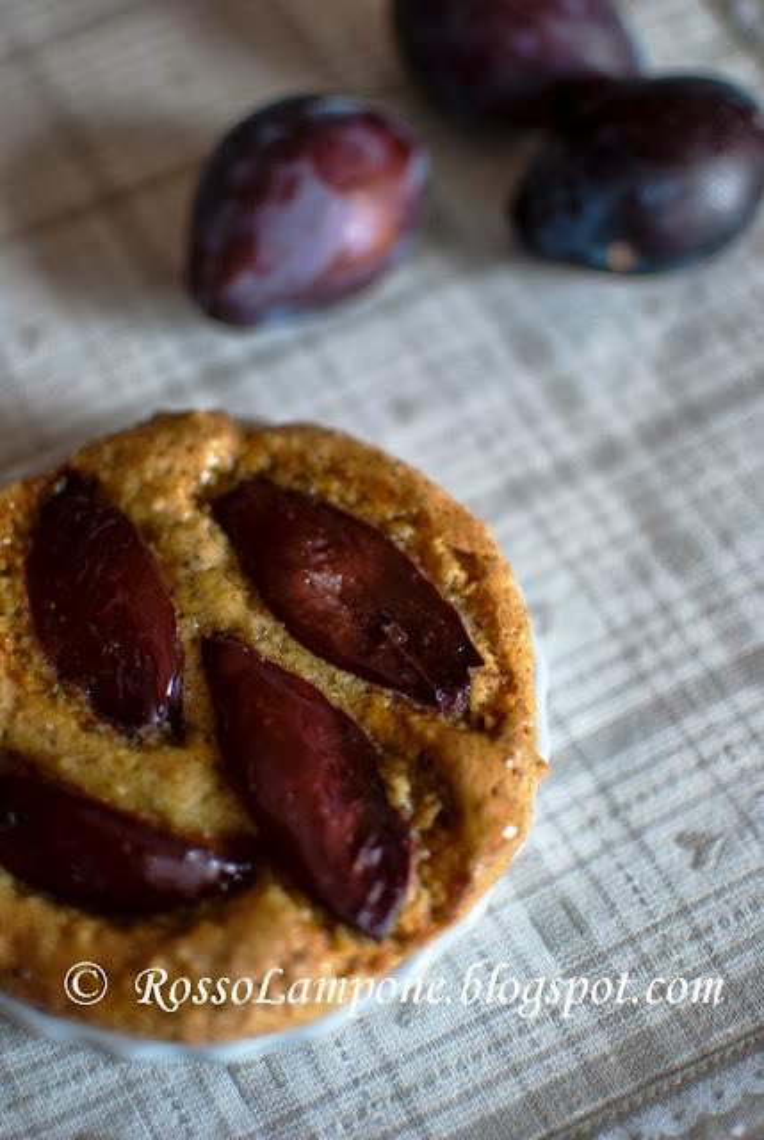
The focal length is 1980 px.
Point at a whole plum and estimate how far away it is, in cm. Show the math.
Position in the image: (301, 207)
Opposite edges: (193, 294), (405, 127)
Size in the image = sqrt((405 - 193)^2 + (294 - 127)^2) = 270 px
Physical size ≈ 4.6 cm
Depth = focal length * physical size / size in the image = 1980 * 4.6 / 270 = 33.7 cm
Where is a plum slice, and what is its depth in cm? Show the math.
Position in the image: (310, 784)
Opposite edges: (218, 635), (389, 927)
Size in the image = sqrt((389 - 218)^2 + (927 - 635)^2) = 338 px
Physical size ≈ 4.8 cm
Depth = focal length * physical size / size in the image = 1980 * 4.8 / 338 = 28.1 cm
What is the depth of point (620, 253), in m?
0.35
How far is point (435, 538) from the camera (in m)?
0.30
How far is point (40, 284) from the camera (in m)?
0.36
